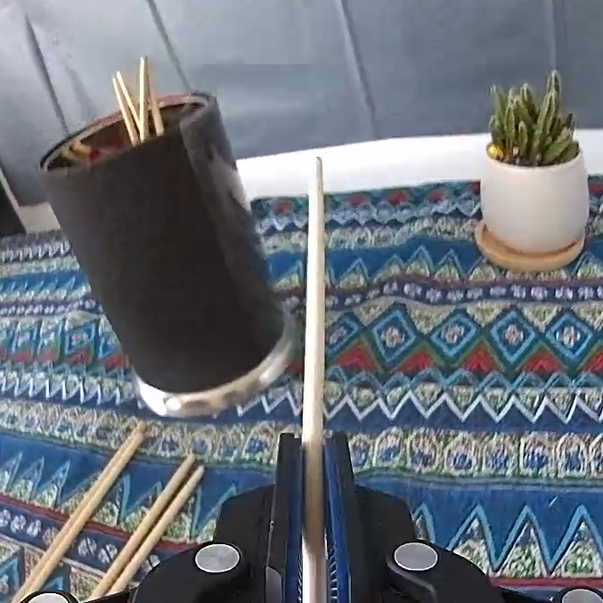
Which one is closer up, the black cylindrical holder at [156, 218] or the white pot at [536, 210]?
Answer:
The black cylindrical holder.
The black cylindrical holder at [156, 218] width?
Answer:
97 millimetres.
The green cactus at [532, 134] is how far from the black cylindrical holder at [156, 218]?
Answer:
239 millimetres.
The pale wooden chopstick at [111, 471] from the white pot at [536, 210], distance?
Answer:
307 millimetres.
